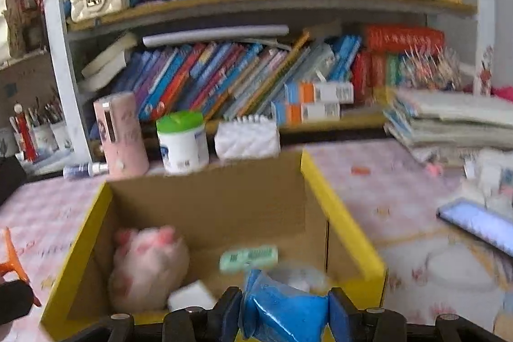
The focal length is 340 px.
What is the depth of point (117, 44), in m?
0.602
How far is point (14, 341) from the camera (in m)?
0.287
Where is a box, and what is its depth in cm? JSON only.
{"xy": [339, 213], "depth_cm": 27.7}
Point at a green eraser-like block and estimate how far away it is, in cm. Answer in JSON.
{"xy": [247, 258], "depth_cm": 38.4}
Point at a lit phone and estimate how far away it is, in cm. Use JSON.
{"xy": [490, 227], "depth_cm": 40.1}
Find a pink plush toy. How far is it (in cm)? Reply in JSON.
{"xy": [145, 267], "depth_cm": 30.8}
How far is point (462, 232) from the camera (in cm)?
42.3
